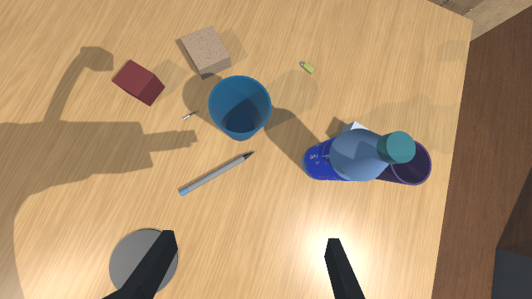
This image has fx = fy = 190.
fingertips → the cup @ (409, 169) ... 32.2 cm.
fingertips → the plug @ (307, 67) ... 35.7 cm.
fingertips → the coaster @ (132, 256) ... 28.9 cm.
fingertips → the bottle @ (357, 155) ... 15.0 cm.
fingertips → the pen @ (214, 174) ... 22.2 cm.
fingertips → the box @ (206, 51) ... 32.5 cm.
